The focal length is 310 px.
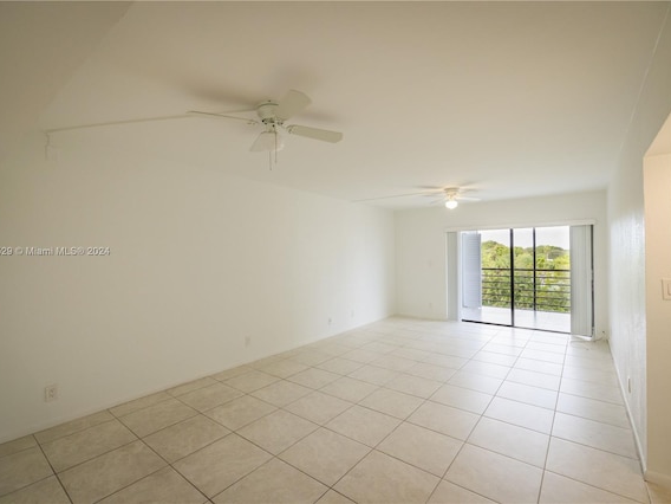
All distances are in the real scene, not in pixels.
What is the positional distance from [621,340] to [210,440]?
3.86 meters

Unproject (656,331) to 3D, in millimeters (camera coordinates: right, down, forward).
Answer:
(1881, 469, 1840)

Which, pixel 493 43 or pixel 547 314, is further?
pixel 547 314

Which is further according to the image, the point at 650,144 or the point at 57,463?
the point at 57,463

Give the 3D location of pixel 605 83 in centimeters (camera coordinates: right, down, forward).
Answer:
(158, -99, 184)

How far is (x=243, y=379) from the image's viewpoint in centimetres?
358

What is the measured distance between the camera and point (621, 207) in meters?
2.87

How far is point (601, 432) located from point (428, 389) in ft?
4.51

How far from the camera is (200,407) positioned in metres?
2.92

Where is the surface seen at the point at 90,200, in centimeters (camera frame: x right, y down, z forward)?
(-222, -46, 285)

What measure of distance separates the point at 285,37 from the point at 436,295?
19.6 feet

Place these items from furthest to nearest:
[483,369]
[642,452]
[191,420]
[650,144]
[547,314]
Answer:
[547,314], [483,369], [191,420], [642,452], [650,144]

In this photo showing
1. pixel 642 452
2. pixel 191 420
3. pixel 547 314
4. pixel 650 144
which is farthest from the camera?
pixel 547 314

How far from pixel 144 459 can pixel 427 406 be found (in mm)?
2279

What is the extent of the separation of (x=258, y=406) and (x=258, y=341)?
1.36 meters

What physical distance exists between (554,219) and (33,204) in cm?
674

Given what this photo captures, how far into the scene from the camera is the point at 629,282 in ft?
8.07

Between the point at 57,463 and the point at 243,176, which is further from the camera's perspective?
the point at 243,176

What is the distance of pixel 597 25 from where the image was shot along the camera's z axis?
4.50ft

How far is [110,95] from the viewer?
76.7 inches

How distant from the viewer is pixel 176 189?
3414 millimetres

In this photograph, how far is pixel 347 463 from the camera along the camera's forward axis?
6.97 ft

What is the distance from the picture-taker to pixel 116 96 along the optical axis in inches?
77.1
